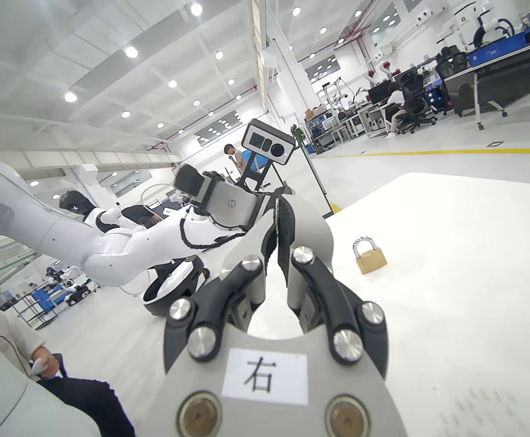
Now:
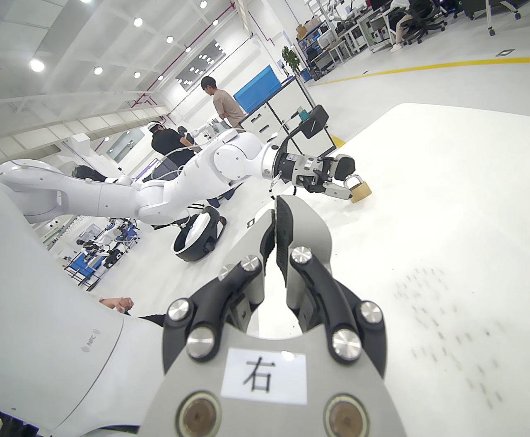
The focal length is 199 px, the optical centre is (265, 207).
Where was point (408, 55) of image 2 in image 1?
[402, 142]
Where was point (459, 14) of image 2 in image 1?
[448, 112]
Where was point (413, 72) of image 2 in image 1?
[408, 156]
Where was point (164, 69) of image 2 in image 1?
[186, 125]
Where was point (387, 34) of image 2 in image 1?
[383, 124]
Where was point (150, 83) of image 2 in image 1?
[170, 134]
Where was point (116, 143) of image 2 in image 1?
[122, 179]
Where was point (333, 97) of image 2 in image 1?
[333, 169]
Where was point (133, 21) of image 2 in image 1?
[168, 82]
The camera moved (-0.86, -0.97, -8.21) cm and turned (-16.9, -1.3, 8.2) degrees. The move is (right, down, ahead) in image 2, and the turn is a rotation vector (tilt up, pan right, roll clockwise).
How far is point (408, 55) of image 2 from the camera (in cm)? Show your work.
In image 1: (402, 142)
Lens distortion: too large to triangulate
Estimated depth ≈ 286.4 cm
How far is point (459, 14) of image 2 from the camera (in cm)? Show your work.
In image 1: (448, 112)
Lens distortion: too large to triangulate
Estimated depth ≈ 279.2 cm
